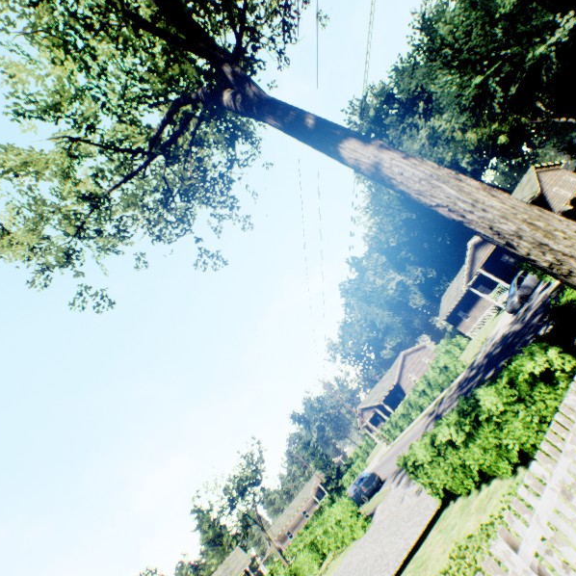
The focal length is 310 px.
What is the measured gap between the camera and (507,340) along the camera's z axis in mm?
20005

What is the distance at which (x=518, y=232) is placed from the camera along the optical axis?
3536 mm

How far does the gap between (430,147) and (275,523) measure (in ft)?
264

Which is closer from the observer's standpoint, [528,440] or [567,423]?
[567,423]

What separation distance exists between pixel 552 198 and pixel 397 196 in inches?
889

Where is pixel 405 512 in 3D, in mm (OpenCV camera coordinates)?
(5191, 9857, 13312)

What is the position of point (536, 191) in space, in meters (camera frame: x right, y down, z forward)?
(24.12, -9.40, 29.53)

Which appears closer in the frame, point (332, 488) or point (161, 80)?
point (161, 80)

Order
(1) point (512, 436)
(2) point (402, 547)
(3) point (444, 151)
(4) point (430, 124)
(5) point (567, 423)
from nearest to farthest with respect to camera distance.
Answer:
(5) point (567, 423)
(1) point (512, 436)
(2) point (402, 547)
(3) point (444, 151)
(4) point (430, 124)

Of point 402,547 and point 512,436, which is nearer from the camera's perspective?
point 512,436

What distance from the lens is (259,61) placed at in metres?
11.9

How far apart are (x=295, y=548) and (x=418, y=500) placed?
83.8 feet

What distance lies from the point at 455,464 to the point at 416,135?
53244 millimetres

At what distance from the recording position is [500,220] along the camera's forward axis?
3648mm

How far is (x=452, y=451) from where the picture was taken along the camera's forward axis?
8728 millimetres

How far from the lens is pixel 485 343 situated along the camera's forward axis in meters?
28.0

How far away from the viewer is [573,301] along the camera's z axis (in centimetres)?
492

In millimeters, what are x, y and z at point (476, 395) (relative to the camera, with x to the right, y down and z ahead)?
(4715, 2683, 7580)

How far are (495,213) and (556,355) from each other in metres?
3.71

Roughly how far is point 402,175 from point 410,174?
12 cm

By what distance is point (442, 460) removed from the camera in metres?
9.18

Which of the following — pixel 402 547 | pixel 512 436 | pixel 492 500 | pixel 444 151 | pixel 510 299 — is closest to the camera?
pixel 512 436

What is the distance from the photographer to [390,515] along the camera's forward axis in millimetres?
15467
